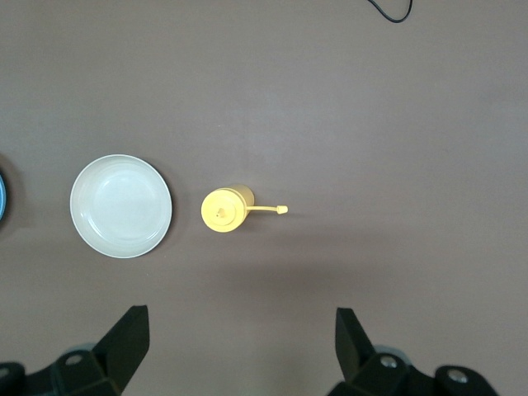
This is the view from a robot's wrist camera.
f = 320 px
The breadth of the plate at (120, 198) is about 20 cm.
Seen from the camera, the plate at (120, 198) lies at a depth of 62 cm.
